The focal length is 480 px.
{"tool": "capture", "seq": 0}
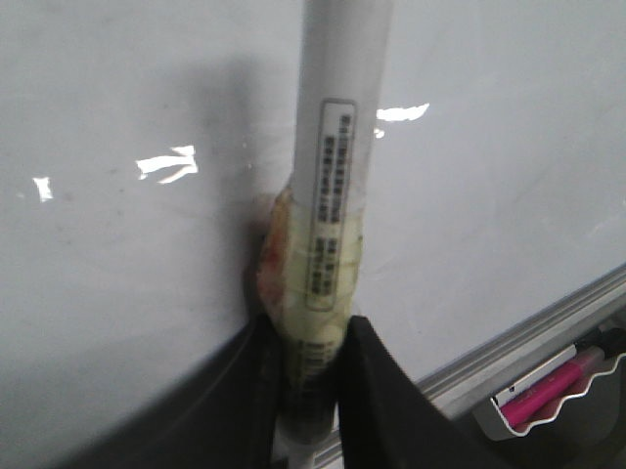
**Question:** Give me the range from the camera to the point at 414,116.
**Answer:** 13.2cm

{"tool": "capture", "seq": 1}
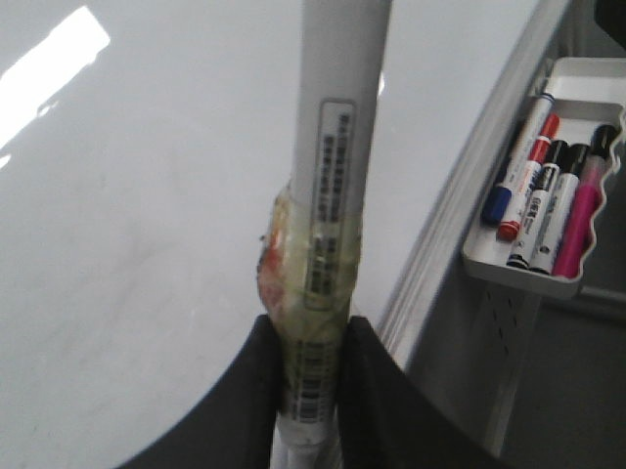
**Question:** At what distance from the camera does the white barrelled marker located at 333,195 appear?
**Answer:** 7.8cm

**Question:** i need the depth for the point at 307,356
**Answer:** 9.6cm

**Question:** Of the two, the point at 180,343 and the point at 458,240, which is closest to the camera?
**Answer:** The point at 180,343

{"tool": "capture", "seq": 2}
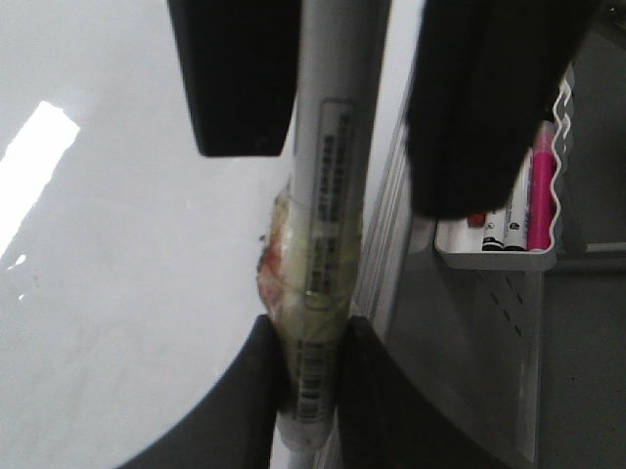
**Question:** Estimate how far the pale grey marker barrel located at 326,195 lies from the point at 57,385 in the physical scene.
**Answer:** 14.1cm

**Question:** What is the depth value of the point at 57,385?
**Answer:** 16.7cm

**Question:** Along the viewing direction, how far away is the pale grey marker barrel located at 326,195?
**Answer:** 7.7cm

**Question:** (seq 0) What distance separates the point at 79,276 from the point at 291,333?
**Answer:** 4.2cm

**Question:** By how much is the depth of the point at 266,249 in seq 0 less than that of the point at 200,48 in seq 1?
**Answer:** 10.1cm

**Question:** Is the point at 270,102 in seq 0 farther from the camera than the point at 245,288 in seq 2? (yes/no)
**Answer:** No

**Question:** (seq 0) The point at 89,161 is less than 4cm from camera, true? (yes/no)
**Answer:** No

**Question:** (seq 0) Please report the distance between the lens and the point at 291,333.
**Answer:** 9.5cm

